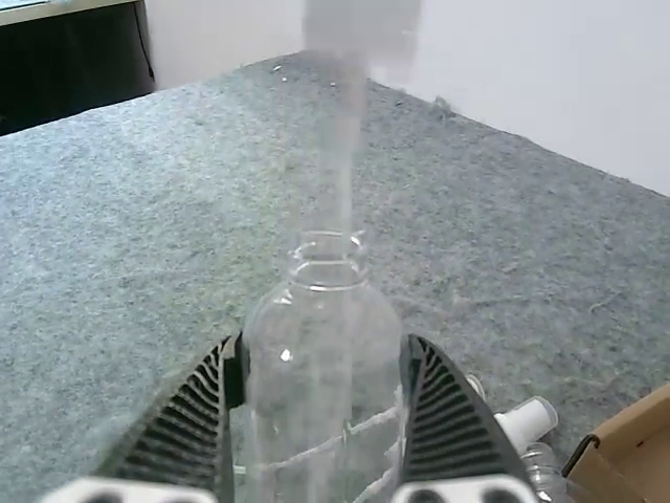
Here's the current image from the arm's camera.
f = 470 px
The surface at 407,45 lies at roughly 683 millimeters from the camera.
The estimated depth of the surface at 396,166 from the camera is 539 millimeters.
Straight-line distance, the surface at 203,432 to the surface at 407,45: 689 millimeters.
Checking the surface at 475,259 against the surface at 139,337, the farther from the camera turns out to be the surface at 475,259.
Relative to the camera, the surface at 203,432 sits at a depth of 91 millimeters.
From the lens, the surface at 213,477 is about 82 millimeters away.
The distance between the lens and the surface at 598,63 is 529 millimeters.
